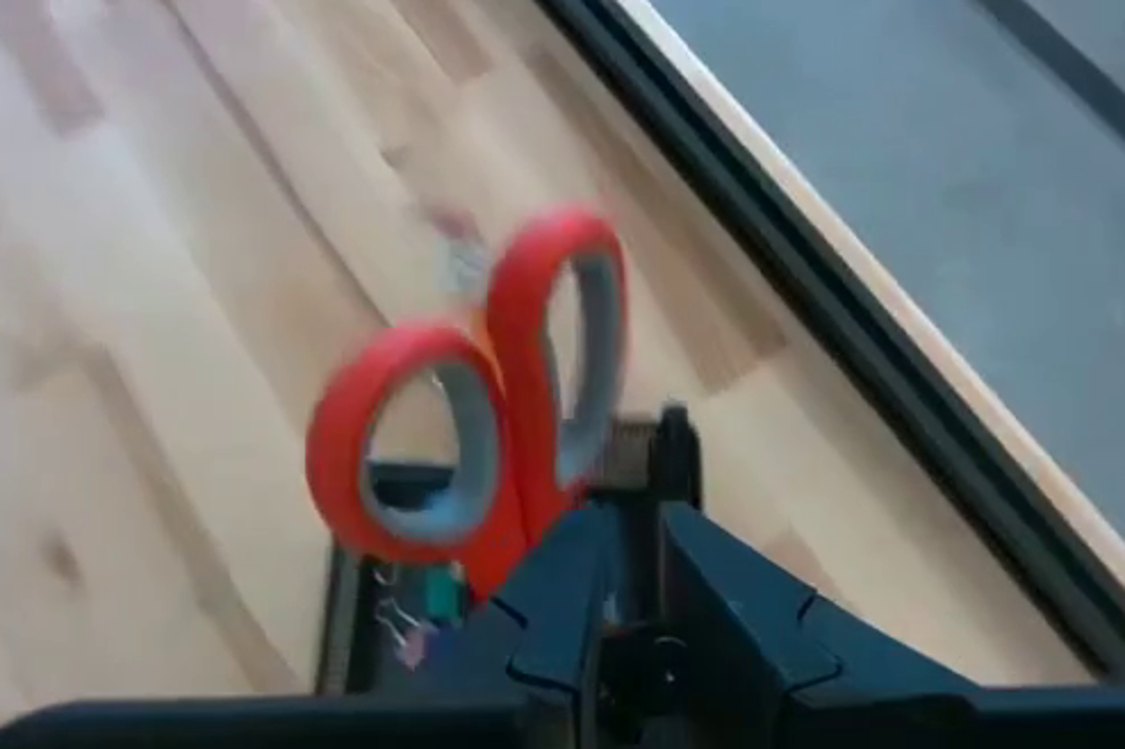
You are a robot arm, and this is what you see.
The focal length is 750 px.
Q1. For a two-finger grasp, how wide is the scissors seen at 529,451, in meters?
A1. That'd be about 0.069 meters.

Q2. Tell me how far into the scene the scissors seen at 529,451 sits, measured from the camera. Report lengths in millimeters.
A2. I'd say 134 millimeters.

